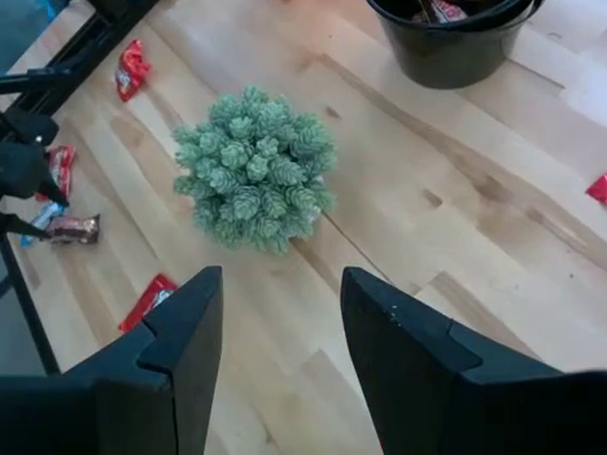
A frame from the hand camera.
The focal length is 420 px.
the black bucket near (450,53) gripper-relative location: 15.3 cm to the right, then 6.2 cm up, then 28.0 cm forward
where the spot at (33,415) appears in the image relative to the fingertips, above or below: below
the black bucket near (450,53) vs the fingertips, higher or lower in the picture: higher
